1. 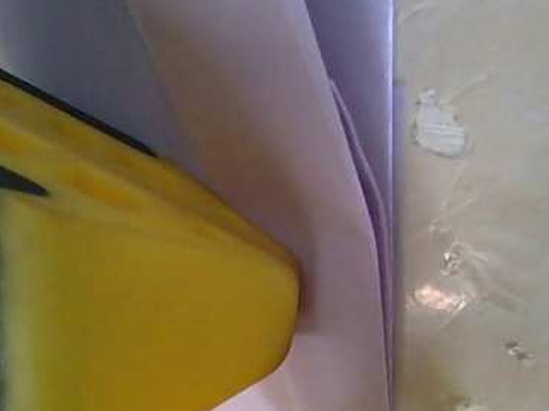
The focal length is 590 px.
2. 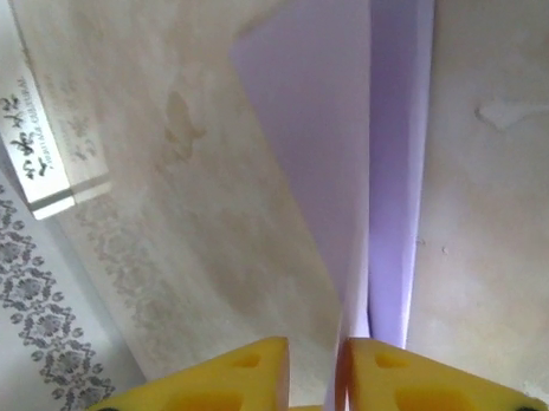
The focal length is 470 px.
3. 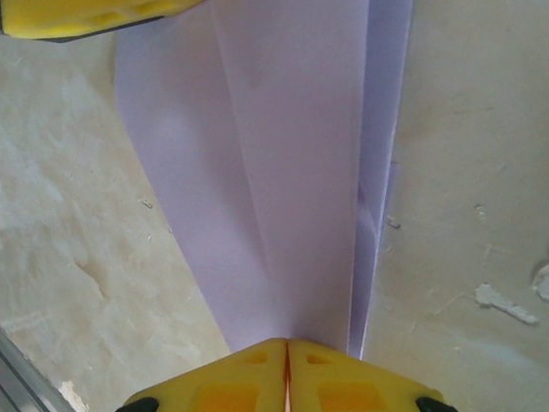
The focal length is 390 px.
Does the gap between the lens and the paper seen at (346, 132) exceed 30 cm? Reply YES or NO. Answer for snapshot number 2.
NO.
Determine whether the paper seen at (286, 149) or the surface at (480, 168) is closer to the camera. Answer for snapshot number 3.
The surface at (480, 168).
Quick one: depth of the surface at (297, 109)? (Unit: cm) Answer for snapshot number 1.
8.1 cm.
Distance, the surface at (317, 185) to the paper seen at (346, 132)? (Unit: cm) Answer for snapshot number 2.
2.8 cm.
